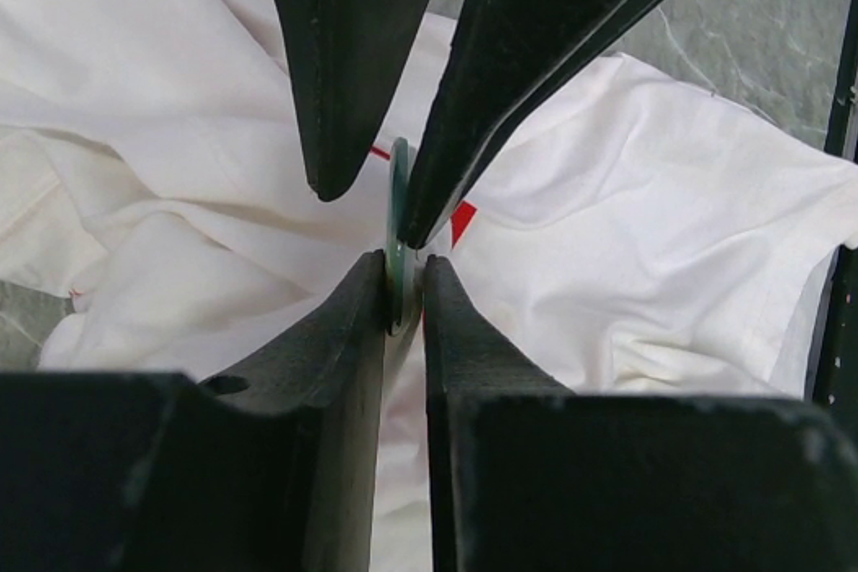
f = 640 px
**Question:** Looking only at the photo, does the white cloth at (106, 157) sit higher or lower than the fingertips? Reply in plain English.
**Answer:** The white cloth at (106, 157) is higher in the photo.

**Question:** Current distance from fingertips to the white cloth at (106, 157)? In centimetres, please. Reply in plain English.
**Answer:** 13.0 cm away.

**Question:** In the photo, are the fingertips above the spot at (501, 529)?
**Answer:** Yes.

